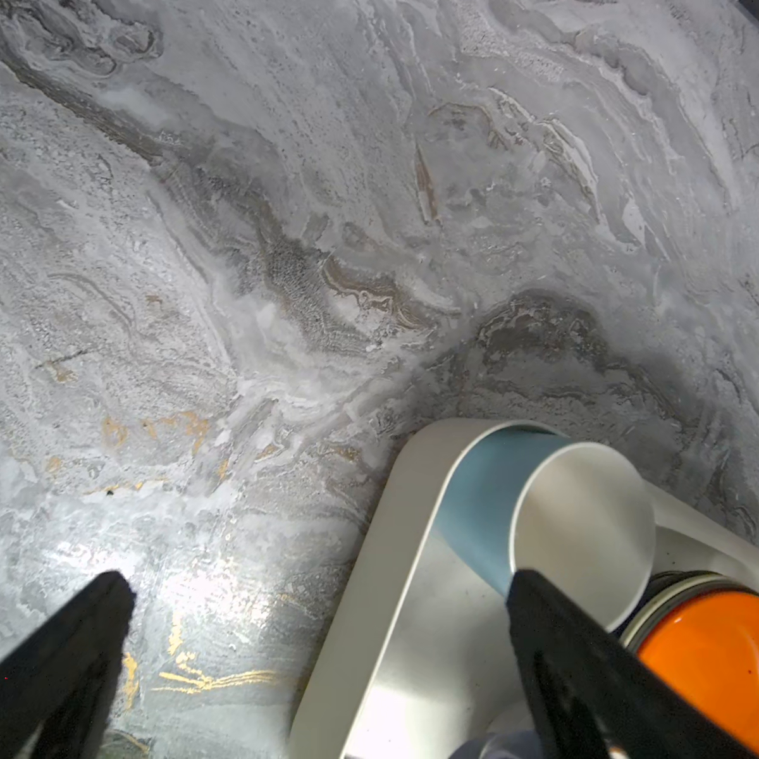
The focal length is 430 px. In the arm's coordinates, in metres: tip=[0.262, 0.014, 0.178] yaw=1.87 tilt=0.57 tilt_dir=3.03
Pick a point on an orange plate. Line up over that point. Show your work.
Orange plate: pixel (725, 649)
Spot straight below the gripper: (247, 461)
Error right in the image ≈ 0.333 m
Error up in the image ≈ -0.135 m
Image right, in the arm's axes = (cos(yaw), sin(yaw)) = (cos(1.87), sin(1.87)) = (-0.295, 0.956)
Image up, in the arm's axes = (-sin(yaw), cos(yaw)) = (-0.956, -0.295)
Move = error right × image right + error up × image up = 0.333 × (-0.295, 0.956) + (-0.135) × (-0.956, -0.295) = (0.031, 0.358) m
Goal = tip + move = (0.262, 0.014) + (0.031, 0.358) = (0.293, 0.372) m
Distance to move = √(0.031² + 0.358²) = 0.359 m
Lined up already (within 0.02 m)? 0.359 ≥ 0.02, so no
